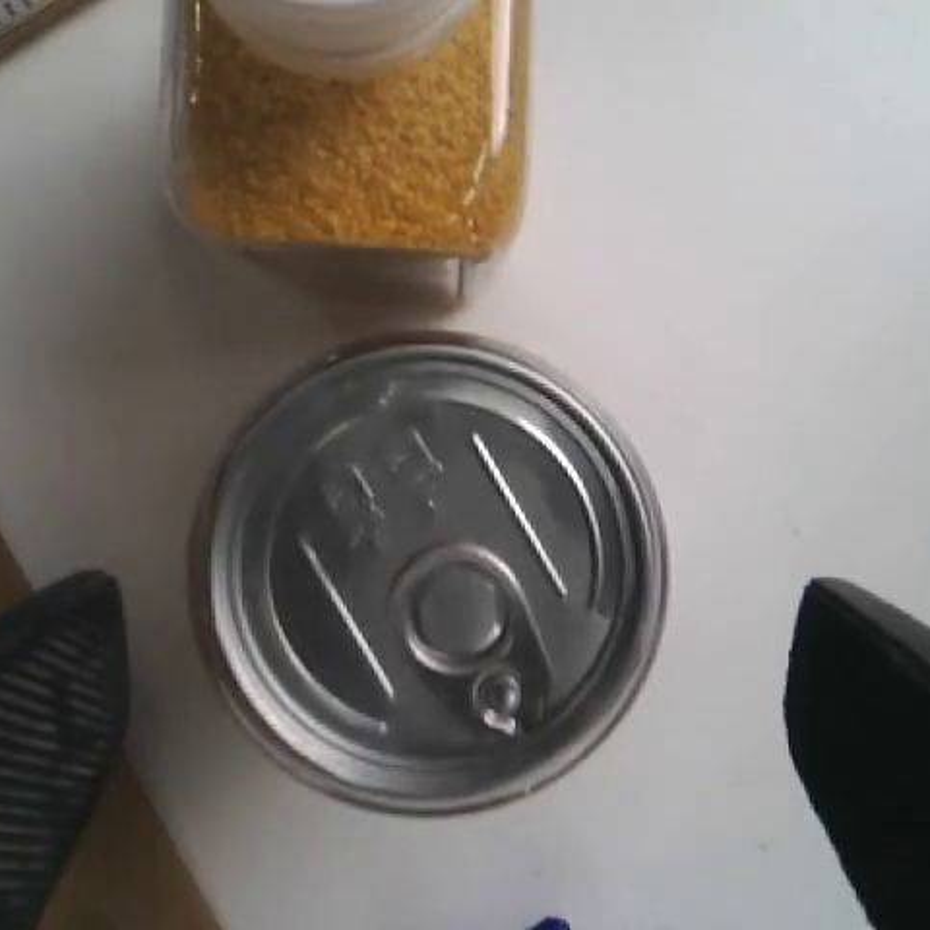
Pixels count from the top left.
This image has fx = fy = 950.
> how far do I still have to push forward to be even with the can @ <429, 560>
3.1 centimeters
